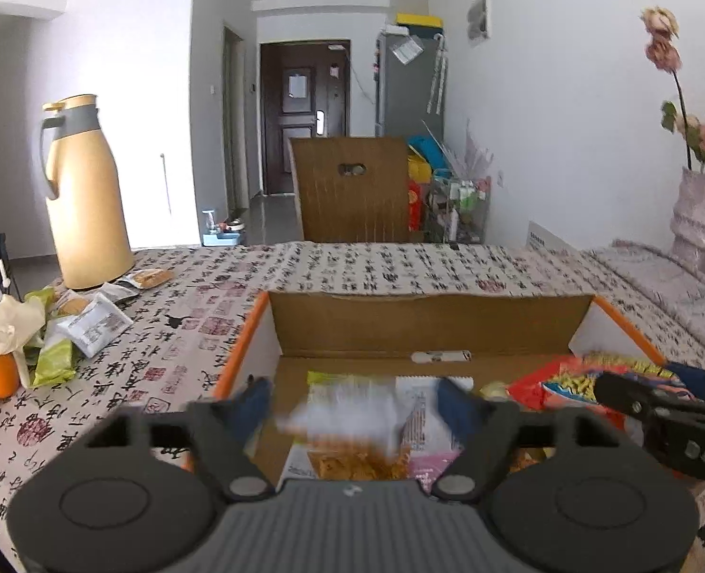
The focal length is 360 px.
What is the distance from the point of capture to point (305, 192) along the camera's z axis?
41.19 inches

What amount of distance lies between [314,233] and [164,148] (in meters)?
1.927

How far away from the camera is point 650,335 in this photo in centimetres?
34.5

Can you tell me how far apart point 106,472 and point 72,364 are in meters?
0.331

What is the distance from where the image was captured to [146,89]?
202.1 centimetres

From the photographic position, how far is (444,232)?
6.664 feet

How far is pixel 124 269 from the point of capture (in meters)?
0.494

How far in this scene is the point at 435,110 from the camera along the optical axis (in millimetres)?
2644

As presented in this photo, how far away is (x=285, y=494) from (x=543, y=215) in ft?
5.137

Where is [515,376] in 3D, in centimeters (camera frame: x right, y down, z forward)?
(15.1, 8.2, 29.7)

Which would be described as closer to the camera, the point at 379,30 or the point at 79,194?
the point at 79,194

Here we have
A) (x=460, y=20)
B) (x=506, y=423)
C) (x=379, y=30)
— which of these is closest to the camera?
(x=506, y=423)

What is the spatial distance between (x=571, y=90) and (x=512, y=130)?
547 millimetres

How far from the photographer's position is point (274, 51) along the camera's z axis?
372.6 cm

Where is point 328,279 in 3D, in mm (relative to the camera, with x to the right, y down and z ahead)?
(-33, -9, 486)

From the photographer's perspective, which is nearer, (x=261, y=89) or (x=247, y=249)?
(x=247, y=249)

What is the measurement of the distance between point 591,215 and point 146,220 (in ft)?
9.458

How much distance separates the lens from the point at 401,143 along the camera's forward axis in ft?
3.633

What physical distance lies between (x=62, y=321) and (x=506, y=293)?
0.567 m

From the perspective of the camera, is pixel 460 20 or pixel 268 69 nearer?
pixel 460 20

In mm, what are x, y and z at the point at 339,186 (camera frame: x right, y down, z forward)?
(-39, -311, 1079)

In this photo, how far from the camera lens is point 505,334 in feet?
1.031

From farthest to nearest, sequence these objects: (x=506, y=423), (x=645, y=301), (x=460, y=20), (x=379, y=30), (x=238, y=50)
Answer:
(x=379, y=30), (x=238, y=50), (x=460, y=20), (x=645, y=301), (x=506, y=423)
